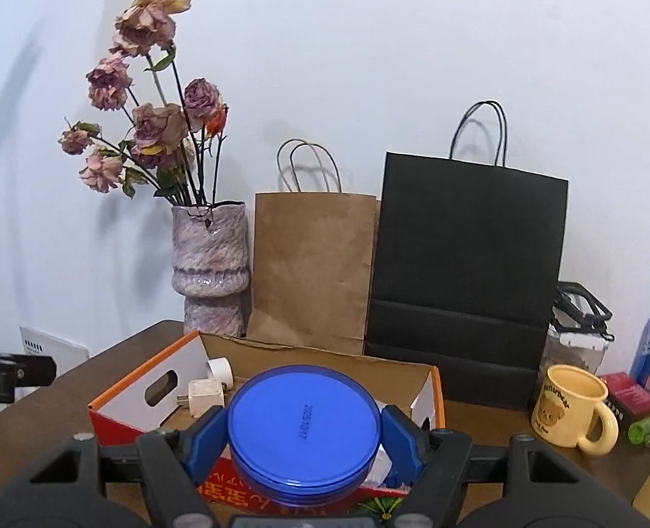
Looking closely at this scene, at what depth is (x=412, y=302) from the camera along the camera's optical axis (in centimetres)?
49.6

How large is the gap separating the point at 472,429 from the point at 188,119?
1.832 feet

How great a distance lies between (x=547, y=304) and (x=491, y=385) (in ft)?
0.46

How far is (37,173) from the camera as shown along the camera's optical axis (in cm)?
83.6

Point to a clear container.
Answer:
(577,339)

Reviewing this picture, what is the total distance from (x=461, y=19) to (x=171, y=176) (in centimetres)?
54.8

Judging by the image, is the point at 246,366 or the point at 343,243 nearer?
the point at 246,366

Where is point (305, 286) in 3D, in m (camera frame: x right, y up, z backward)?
(-0.031, -0.035, -0.581)

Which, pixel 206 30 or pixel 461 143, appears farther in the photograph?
pixel 206 30

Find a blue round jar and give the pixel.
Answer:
(304, 424)

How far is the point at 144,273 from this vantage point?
2.519 ft

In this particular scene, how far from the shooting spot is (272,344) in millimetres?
483

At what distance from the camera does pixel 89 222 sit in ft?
2.61

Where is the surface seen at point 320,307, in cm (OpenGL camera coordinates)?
(-0.7, -6.7, -57.3)

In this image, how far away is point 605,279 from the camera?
1.644 ft

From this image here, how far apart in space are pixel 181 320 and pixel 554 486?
0.79m

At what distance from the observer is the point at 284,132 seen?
620mm

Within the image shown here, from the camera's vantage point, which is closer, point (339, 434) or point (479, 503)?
point (339, 434)

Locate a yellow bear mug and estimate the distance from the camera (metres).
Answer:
(571, 405), 0.363 metres

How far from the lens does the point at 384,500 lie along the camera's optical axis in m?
0.23
